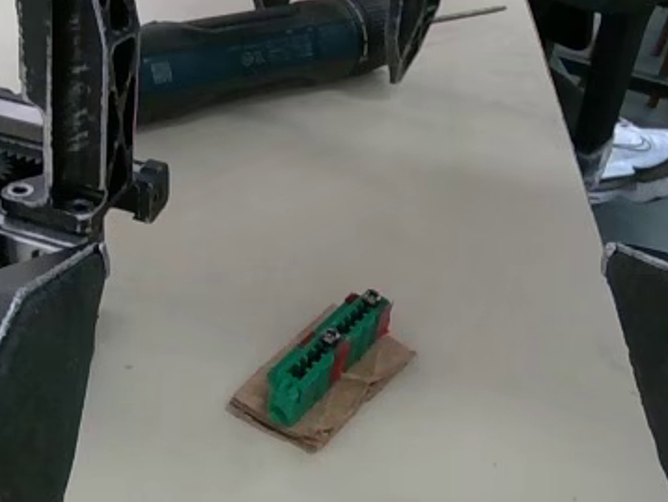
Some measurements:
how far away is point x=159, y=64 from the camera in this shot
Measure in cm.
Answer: 28.7 centimeters, roughly.
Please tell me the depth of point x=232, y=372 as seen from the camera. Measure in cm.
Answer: 21.4 centimeters from the camera.
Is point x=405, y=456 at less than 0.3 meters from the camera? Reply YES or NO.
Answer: YES
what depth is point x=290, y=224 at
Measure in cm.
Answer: 26.9 centimeters, roughly.
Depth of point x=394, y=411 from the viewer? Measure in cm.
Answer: Point x=394, y=411 sits about 21.0 centimeters away.
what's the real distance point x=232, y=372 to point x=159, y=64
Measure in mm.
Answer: Roughly 137 millimeters in a straight line.
